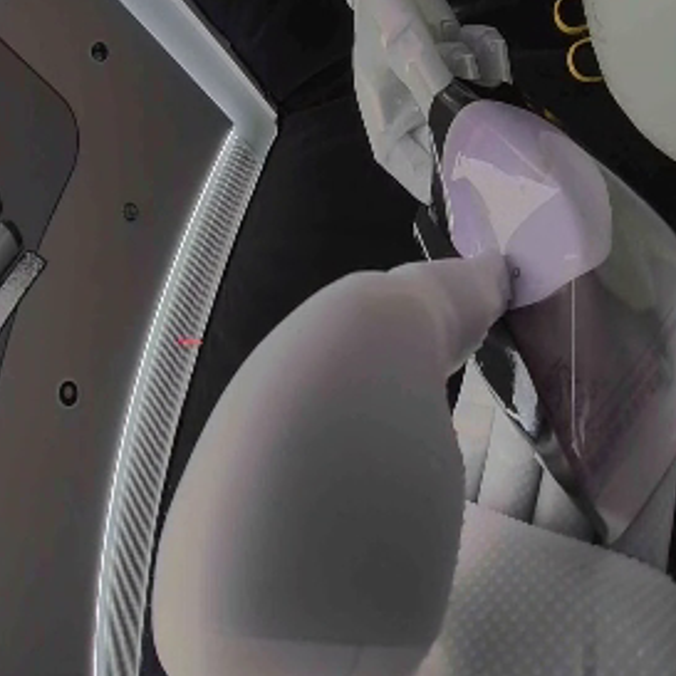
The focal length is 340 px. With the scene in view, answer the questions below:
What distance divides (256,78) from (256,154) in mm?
352

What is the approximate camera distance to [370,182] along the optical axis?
1016mm

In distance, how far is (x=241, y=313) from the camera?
1262 millimetres

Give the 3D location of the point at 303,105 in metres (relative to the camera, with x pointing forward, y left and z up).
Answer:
(1.557, 0.206, 0.937)

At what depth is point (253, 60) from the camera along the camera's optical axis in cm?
149.2

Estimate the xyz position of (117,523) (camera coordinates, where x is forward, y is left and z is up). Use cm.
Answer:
(112.9, 90.2, -57.3)

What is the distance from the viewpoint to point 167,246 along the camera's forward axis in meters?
1.32

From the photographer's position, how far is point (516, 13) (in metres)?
0.78

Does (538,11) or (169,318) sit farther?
(169,318)

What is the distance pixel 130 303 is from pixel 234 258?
0.47 m

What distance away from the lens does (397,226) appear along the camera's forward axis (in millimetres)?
878

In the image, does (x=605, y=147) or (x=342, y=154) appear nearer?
(x=605, y=147)

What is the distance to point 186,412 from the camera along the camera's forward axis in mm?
1327

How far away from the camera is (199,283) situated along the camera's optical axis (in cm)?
142.1

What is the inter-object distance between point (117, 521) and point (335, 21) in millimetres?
1830

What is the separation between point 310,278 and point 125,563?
1181 millimetres

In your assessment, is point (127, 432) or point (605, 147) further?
point (127, 432)

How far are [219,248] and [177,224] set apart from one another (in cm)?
21.1

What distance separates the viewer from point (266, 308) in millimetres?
1156

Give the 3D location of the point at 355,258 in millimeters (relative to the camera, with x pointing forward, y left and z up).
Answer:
(943, -47, 181)

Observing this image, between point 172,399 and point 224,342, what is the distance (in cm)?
31.7
